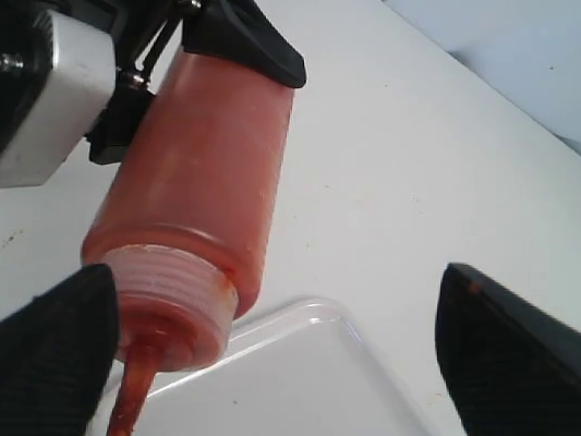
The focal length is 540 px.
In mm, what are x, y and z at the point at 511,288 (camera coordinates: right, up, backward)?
(183, -57, -461)

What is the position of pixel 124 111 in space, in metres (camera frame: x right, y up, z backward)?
(-0.078, 0.050, -0.247)

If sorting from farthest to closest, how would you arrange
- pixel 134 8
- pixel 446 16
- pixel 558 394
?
pixel 446 16
pixel 134 8
pixel 558 394

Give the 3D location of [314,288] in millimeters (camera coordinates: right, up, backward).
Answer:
(19, -57, -442)

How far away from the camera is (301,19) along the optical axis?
75.2cm

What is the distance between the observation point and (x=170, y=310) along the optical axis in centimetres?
14.0

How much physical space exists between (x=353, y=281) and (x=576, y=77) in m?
0.33

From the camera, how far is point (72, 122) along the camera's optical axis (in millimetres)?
175

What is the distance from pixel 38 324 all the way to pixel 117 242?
0.227 feet

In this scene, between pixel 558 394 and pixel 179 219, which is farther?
pixel 179 219

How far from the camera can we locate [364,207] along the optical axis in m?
0.51

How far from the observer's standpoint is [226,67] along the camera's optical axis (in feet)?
0.72

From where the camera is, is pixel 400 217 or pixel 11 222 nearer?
pixel 11 222

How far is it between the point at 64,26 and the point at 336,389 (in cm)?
30.2

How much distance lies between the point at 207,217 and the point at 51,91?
6.2 cm

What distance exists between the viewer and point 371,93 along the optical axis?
64.0cm

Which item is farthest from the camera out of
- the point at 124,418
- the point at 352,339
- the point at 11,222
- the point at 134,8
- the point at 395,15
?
the point at 395,15

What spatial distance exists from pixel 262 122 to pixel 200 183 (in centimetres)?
5.1

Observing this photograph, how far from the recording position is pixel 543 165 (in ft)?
1.88

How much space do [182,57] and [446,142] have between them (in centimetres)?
41.7

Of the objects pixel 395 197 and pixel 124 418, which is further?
pixel 395 197

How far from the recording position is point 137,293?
13.8cm

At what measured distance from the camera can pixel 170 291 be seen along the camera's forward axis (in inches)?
5.59
